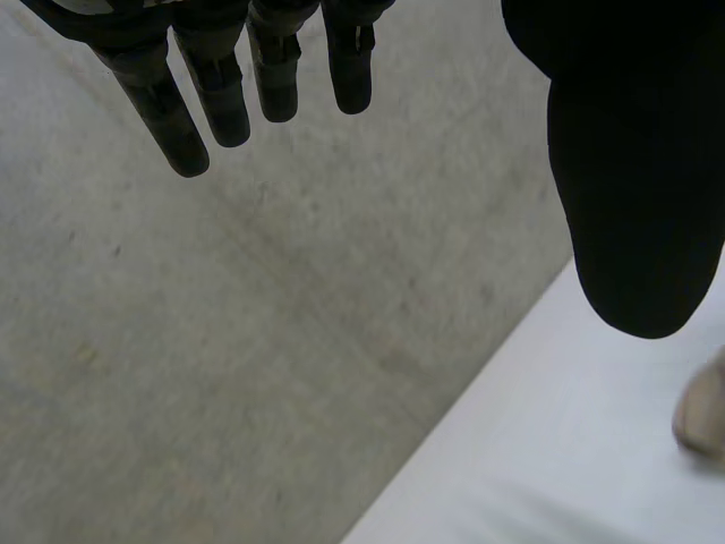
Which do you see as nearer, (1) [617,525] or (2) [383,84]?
(1) [617,525]

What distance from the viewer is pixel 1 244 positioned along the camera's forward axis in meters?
0.569

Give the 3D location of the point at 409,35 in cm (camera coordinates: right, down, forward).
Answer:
(7.9, -41.6, 76.6)

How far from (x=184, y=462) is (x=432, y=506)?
0.319 m

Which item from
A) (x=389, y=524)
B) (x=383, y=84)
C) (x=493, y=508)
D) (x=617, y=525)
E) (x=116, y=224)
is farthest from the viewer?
(x=383, y=84)

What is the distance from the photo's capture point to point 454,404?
2.148ft

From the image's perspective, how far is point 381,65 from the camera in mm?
742

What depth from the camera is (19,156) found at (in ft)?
1.948

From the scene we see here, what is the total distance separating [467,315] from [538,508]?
367 millimetres

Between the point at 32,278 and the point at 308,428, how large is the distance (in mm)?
411

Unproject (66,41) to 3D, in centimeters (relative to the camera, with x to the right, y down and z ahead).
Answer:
(-43.1, -34.0, 63.9)

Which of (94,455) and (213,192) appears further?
(213,192)

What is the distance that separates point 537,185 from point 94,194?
688 mm

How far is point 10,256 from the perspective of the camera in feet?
1.866

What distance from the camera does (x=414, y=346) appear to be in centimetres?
66.2

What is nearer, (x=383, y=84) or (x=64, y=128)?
(x=64, y=128)

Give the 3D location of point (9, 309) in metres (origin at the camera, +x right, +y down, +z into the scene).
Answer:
(-0.448, 0.043, 0.557)

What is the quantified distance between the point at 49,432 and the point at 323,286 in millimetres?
389

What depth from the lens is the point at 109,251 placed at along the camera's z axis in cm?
59.7

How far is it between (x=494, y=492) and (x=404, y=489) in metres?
0.187

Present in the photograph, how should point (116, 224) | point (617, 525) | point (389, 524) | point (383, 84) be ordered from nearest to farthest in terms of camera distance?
1. point (617, 525)
2. point (389, 524)
3. point (116, 224)
4. point (383, 84)

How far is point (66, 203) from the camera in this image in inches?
23.44

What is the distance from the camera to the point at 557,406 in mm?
432
